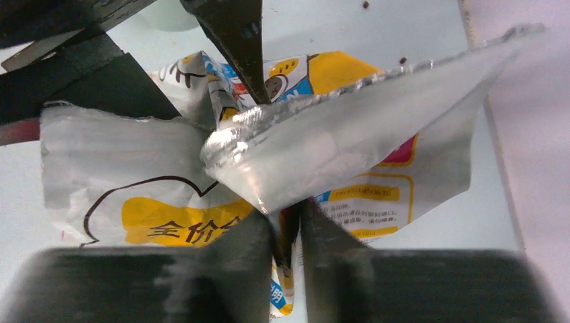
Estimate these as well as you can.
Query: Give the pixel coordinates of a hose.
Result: The camera can't see the hose from here.
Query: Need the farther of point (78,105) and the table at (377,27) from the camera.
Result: the table at (377,27)
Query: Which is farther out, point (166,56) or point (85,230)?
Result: point (166,56)
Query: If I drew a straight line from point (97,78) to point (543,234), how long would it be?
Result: ~59.6 centimeters
